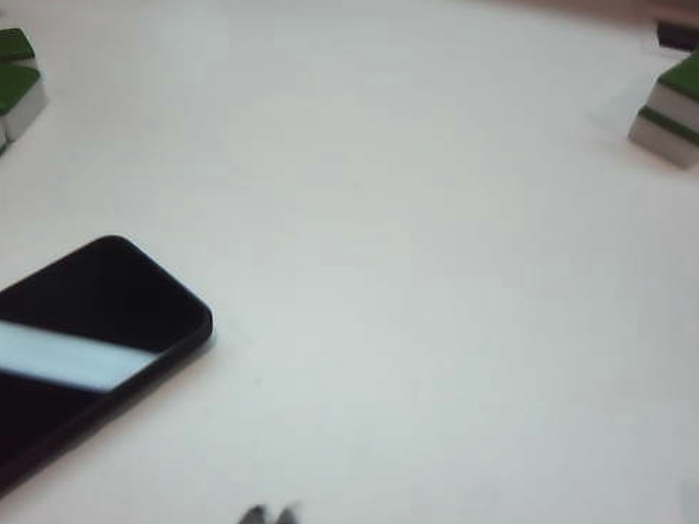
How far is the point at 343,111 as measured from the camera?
420mm

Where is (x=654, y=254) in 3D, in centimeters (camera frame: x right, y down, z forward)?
(16.5, -0.4, 35.5)

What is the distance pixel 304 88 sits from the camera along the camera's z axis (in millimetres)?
435

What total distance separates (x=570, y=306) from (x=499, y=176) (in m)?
0.103

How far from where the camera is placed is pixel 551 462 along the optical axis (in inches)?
10.10

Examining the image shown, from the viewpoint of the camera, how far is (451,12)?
54.7cm

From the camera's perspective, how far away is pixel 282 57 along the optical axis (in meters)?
0.462

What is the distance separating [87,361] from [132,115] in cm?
19.1

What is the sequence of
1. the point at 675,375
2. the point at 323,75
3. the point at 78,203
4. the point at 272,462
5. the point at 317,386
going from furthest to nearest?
1. the point at 323,75
2. the point at 78,203
3. the point at 675,375
4. the point at 317,386
5. the point at 272,462

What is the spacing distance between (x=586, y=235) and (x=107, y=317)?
0.828ft

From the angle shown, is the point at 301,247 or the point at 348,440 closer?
the point at 348,440

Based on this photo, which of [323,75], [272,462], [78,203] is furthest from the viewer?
[323,75]

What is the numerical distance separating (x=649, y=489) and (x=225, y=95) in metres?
0.323

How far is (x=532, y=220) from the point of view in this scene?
363mm

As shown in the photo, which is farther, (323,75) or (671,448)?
(323,75)

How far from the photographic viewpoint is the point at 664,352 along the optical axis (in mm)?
305

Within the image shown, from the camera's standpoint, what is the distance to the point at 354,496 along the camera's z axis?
23.6 cm

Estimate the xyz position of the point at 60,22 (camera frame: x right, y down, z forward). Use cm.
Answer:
(-20.6, -17.1, 46.1)

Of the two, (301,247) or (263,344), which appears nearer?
(263,344)

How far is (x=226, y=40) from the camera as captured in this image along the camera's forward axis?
0.470 metres

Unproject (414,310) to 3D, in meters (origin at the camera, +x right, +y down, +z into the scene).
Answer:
(0.031, 0.023, 0.305)

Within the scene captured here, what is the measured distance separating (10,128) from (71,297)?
0.134 m

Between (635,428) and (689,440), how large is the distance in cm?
2.2
